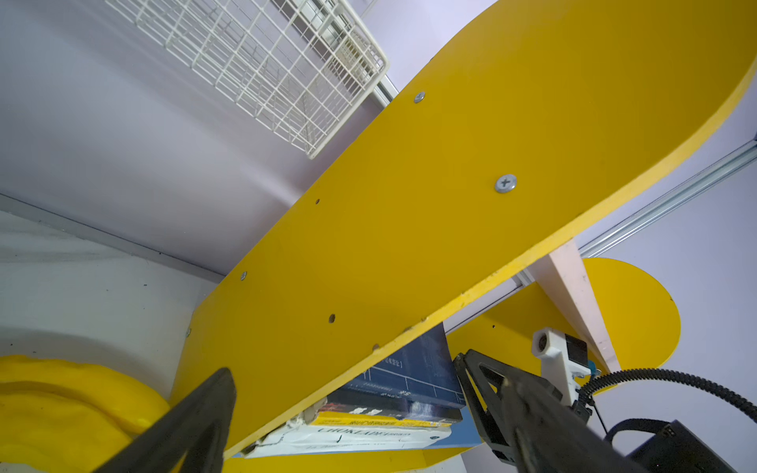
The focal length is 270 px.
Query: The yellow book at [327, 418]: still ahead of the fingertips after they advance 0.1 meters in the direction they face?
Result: no
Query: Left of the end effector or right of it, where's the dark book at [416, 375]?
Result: Measured against the claw, the dark book at [416, 375] lies right.
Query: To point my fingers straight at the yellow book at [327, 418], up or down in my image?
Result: In my own camera frame, to point at the yellow book at [327, 418] I have to go down.
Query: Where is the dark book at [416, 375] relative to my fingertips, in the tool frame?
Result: In the end effector's own frame, reaching the dark book at [416, 375] takes a move of 0.039 meters right, 0.122 meters down and 0.094 meters forward.
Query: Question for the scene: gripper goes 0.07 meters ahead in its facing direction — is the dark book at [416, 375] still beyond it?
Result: yes
